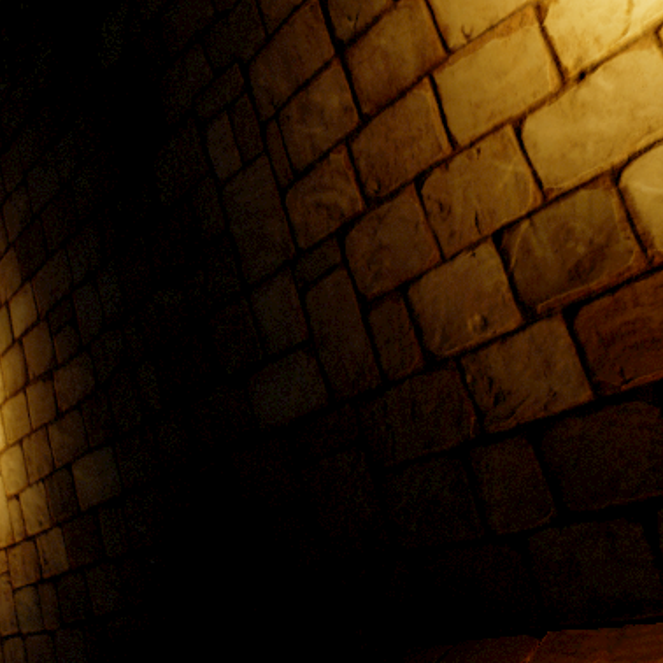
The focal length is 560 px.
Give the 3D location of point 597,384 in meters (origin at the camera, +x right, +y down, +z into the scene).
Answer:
(0.84, 0.17, 1.67)

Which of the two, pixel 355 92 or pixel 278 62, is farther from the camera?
pixel 278 62

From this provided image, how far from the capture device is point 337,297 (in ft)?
7.78

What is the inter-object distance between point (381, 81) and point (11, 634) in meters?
4.79

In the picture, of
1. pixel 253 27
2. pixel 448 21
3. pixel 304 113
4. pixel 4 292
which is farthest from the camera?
pixel 4 292

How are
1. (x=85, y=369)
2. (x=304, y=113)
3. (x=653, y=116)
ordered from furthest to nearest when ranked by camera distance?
(x=85, y=369) > (x=304, y=113) > (x=653, y=116)

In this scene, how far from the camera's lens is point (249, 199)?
2.73m

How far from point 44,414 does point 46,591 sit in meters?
1.23

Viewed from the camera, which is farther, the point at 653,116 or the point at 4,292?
the point at 4,292

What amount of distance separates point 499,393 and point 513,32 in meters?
1.23

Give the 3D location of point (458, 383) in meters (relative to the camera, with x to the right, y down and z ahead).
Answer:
(0.47, 0.19, 2.00)

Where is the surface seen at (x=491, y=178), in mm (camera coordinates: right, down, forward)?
(566, -535, 1886)

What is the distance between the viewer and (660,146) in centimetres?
152

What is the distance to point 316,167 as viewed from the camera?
2.43 meters

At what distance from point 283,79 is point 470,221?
3.91ft

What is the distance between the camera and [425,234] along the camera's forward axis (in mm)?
2068

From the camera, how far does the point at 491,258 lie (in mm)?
1895

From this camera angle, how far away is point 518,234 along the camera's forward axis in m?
1.83

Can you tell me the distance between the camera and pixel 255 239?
107 inches

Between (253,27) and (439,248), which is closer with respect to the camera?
(439,248)

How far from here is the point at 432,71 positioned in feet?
6.67

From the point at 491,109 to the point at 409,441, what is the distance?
4.10 feet

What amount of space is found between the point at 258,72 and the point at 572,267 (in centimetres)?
178
